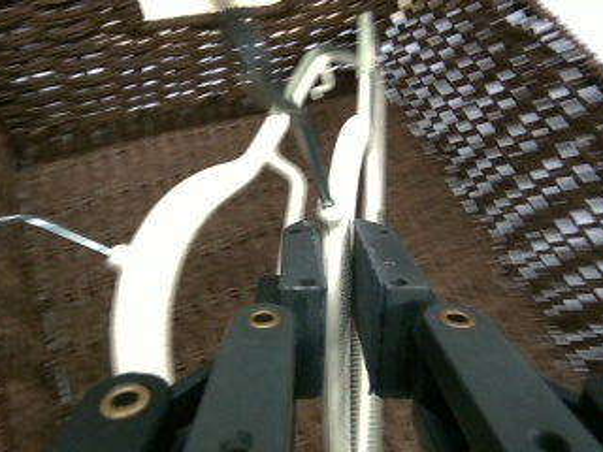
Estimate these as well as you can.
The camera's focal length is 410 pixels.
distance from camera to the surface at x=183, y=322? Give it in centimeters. 20.6 centimeters
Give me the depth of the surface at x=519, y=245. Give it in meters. 0.239 meters
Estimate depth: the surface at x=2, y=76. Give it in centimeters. 20.3 centimeters
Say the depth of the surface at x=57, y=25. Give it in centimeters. 19.5 centimeters
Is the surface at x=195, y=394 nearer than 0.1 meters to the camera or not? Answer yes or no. yes
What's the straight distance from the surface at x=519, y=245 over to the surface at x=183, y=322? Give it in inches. 7.6 inches
